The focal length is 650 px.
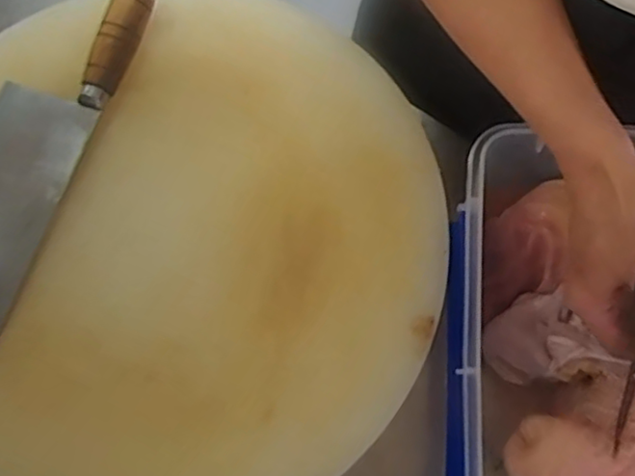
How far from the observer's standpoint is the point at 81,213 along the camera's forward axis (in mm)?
499

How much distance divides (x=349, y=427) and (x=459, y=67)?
0.34 metres

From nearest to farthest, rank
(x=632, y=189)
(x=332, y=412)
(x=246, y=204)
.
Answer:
1. (x=632, y=189)
2. (x=332, y=412)
3. (x=246, y=204)

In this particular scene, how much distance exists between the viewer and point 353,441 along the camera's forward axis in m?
0.45

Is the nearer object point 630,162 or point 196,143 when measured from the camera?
point 630,162

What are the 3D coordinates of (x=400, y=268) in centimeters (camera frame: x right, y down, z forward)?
(6.2, 2.2, 48.2)

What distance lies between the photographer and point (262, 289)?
47.9cm

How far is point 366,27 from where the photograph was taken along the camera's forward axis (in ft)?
1.98

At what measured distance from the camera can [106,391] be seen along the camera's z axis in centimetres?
47.0

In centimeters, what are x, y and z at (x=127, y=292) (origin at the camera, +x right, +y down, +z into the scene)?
(-13.9, 4.0, 49.0)

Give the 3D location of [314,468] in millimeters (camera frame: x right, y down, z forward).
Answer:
(-1, 156, 446)

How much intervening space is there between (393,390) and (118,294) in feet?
0.70

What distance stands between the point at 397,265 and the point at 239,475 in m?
0.18

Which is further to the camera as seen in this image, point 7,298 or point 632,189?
point 7,298

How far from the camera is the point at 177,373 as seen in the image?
0.47 metres

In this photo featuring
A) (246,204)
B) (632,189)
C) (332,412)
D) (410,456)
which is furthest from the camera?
(410,456)

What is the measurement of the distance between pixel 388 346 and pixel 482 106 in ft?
0.87

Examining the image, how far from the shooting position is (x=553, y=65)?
37.2cm

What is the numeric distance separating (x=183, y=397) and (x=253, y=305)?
0.08m

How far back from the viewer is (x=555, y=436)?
1.324 ft

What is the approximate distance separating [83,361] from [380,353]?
21.1 cm

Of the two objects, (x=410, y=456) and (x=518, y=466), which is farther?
(x=410, y=456)

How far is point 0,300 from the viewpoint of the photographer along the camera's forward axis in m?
0.49
